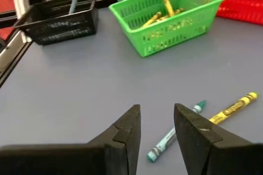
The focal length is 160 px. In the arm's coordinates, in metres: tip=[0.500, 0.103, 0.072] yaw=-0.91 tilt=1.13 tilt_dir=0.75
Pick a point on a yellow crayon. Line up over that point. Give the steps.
Yellow crayon: at (232, 109)
Spot straight below the gripper: (165, 151)
Error right in the image ~ 0.075 m
Error up in the image ~ 0.038 m
Image right, in the arm's axes = (cos(yaw), sin(yaw)) = (cos(-0.91), sin(-0.91)) = (0.614, -0.790)
Image up, in the arm's axes = (-sin(yaw), cos(yaw)) = (0.790, 0.614)
Move = error right * image right + error up * image up = 0.075 * (0.614, -0.790) + 0.038 * (0.790, 0.614) = (0.076, -0.036) m
New position = tip + move = (0.500, 0.103) + (0.076, -0.036) = (0.576, 0.067) m
Distance to move = sqrt(0.076**2 + (-0.036)**2) = 0.084 m
Already lined up (within 0.02 m)? 0.084 >= 0.02, so no
